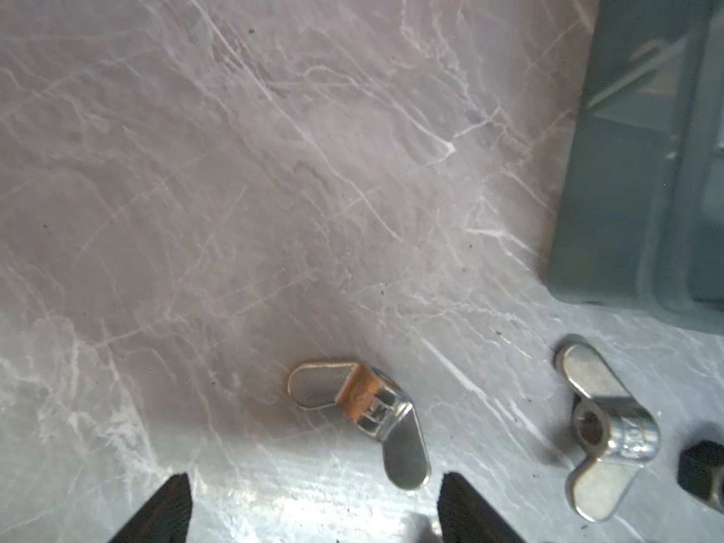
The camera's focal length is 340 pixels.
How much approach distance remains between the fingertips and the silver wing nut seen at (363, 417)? approx. 2.2 centimetres
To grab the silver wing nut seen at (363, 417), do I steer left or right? right
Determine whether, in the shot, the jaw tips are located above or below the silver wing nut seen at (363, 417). below
